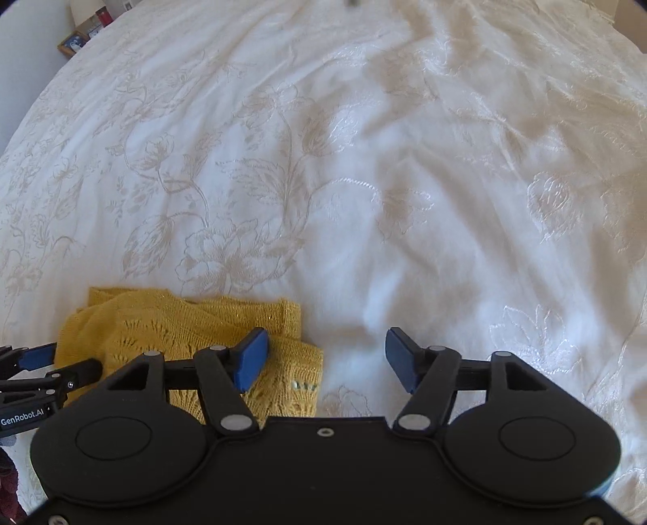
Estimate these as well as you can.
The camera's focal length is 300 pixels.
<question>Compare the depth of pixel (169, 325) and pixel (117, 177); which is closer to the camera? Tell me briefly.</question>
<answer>That's pixel (169, 325).</answer>
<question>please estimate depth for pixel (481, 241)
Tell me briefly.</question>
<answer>170 millimetres, roughly.</answer>
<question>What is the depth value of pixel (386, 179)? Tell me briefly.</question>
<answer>197 millimetres from the camera.</answer>
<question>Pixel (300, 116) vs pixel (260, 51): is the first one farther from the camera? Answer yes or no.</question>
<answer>No.</answer>
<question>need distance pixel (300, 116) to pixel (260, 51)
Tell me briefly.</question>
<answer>Just about 158 millimetres.</answer>
